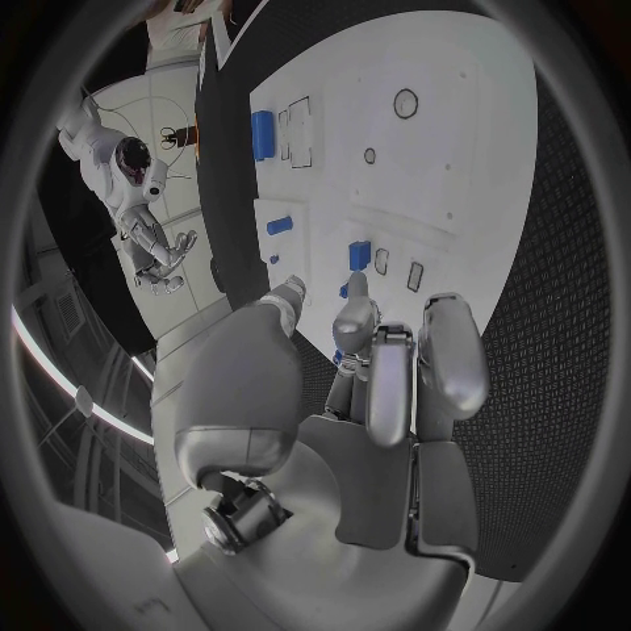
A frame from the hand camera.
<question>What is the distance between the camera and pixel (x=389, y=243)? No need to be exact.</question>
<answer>about 0.16 metres</answer>
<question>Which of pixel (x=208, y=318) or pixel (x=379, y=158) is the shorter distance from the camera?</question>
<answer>pixel (x=379, y=158)</answer>
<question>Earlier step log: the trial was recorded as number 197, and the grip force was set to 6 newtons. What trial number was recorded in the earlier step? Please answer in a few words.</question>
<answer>Trial number 197.</answer>
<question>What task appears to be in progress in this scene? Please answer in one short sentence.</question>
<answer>A robotic hand appears to be handling small blue pieces on a white surface marked with outlined shapes.</answer>
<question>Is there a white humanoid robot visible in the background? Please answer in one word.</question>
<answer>Yes</answer>
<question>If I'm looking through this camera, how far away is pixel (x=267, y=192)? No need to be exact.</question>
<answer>about 0.28 metres</answer>
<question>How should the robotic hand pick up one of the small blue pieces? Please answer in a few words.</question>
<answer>Pinch it gently between the fingertips.</answer>
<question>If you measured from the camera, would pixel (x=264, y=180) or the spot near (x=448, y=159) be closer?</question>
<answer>the spot near (x=448, y=159)</answer>
